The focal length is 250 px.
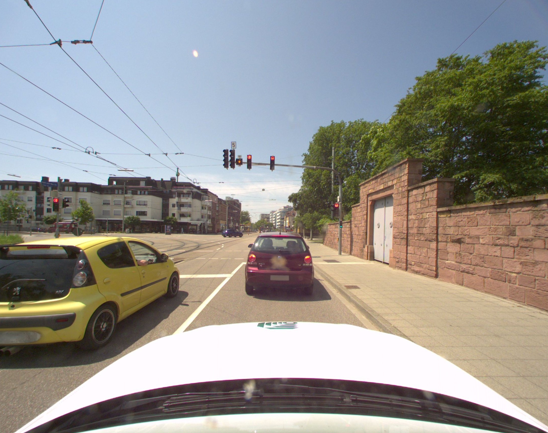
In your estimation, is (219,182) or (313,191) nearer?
(219,182)

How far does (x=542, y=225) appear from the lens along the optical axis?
423 cm

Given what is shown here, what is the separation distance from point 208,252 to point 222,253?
1.08 metres

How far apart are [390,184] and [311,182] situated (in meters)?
14.2

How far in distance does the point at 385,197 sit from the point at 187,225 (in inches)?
2671

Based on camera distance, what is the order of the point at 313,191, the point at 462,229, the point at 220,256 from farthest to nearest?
the point at 313,191 > the point at 220,256 > the point at 462,229

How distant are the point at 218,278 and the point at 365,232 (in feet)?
26.4

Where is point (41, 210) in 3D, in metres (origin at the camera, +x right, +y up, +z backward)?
(-58.97, 1.45, -62.36)

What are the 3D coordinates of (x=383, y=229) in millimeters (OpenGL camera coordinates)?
(4867, -581, -10881)

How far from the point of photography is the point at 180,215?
7390 cm

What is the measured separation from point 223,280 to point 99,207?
243ft

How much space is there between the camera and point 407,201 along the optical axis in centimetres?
855

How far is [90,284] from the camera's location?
9.85 feet

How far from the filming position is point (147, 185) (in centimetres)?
6943

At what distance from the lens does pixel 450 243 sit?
21.1 feet

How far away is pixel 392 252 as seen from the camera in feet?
30.9

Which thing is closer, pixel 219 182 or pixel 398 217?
pixel 398 217

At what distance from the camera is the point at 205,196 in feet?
253

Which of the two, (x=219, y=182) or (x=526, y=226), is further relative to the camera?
(x=219, y=182)

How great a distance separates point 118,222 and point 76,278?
72.2m

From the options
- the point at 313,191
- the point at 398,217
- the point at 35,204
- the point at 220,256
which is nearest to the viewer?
the point at 398,217

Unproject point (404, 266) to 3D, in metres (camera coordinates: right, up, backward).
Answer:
(4.53, -1.72, -8.42)

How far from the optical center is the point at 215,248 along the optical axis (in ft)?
66.2
